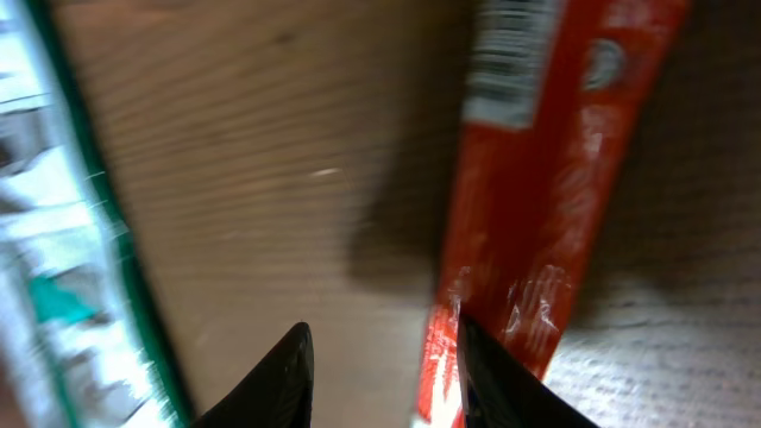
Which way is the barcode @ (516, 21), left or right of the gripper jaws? right
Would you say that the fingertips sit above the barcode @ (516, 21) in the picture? no
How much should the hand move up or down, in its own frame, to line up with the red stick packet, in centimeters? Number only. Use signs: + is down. -6.8
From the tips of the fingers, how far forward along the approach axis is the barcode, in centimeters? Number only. 0.8
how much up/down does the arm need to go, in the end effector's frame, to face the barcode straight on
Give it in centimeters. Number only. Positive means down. -7.4
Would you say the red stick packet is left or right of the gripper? right
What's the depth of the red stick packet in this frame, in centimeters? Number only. 6.8
